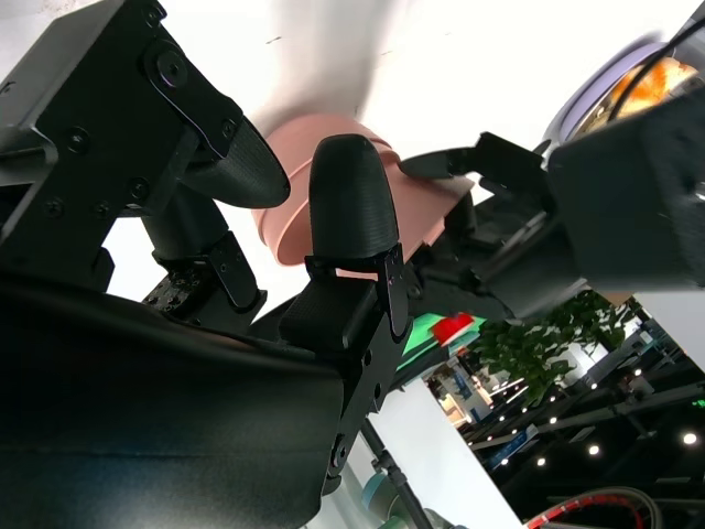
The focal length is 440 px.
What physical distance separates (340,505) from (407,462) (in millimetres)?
382

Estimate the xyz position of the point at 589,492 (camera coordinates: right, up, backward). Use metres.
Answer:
(2.349, -2.249, -4.301)

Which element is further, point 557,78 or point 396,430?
point 396,430

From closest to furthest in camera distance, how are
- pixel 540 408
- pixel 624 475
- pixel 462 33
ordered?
pixel 462 33
pixel 624 475
pixel 540 408

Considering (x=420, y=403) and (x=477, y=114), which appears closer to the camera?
(x=477, y=114)

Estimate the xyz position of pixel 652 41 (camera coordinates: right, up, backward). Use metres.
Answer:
(0.444, 0.338, -0.641)

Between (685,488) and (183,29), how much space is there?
516.9 cm

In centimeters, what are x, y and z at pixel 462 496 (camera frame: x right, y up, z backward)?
(45.0, -96.5, -181.7)

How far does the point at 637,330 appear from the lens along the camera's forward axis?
494.5cm

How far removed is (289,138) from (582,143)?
203mm

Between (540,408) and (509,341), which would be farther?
(540,408)

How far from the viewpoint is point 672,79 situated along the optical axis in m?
0.560

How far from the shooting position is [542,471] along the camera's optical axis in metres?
5.058

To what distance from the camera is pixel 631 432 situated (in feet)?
14.902

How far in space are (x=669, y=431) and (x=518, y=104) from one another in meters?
5.103

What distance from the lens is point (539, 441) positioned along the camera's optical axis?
5195mm

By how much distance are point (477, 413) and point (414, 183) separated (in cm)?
567.6

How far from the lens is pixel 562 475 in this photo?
4.926 metres

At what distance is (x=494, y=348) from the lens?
3851mm

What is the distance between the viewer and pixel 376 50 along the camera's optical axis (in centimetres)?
31.5

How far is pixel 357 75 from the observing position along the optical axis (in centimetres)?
32.5

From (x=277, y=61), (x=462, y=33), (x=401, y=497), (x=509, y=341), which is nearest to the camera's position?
(x=277, y=61)

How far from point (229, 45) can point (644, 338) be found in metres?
5.812
